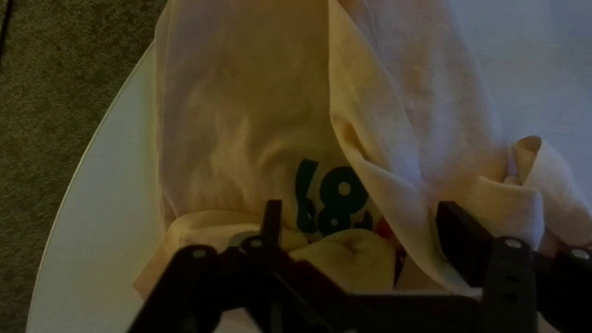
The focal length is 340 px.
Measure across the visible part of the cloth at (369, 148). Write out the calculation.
Physical size: about 23.4 cm
Opposite edges: (157, 148), (546, 148)
Size in pixels = 546 - 157 = 389 px
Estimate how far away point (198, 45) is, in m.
0.218
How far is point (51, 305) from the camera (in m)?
0.288
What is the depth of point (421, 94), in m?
0.197
